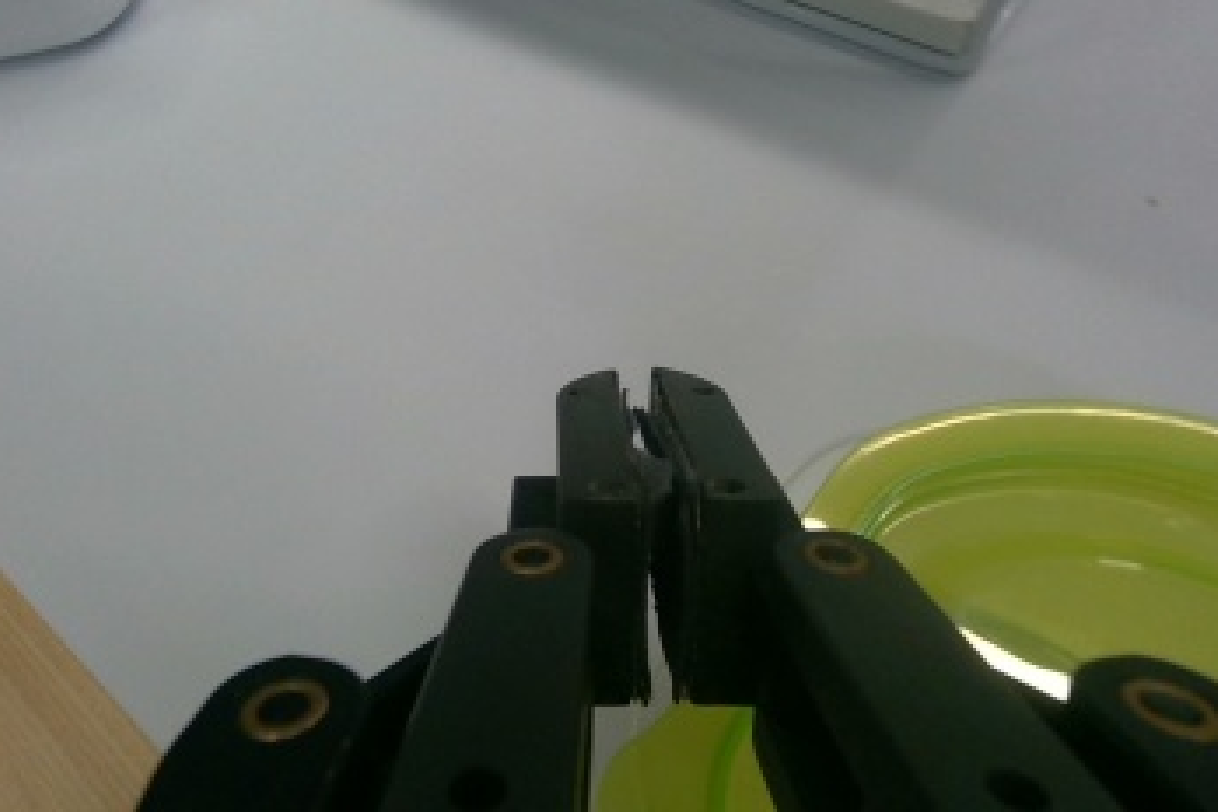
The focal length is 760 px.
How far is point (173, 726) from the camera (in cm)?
16.3
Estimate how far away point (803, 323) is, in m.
0.177
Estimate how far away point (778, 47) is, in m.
0.212
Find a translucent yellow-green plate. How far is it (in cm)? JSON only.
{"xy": [1097, 526], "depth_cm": 12.6}
